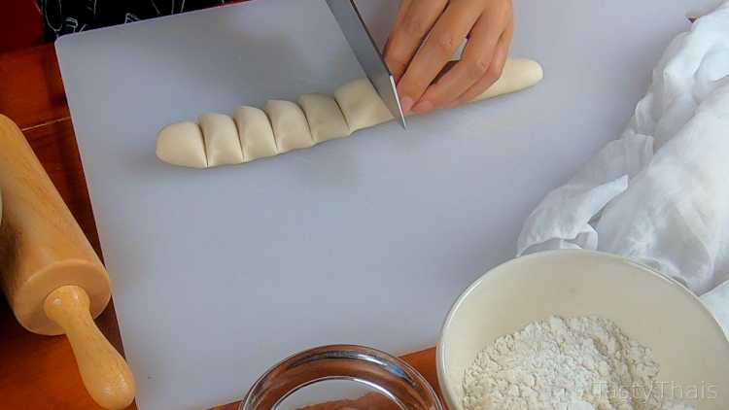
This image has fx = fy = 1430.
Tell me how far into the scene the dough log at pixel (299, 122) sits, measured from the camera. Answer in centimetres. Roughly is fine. 95 centimetres
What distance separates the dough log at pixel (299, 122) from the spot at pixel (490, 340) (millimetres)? 234 millimetres
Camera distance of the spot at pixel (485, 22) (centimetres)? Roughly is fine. 94 centimetres
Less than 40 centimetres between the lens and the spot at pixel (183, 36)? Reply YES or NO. NO
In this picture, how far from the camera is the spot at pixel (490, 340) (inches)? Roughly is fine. 31 inches
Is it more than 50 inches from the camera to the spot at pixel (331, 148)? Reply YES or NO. NO
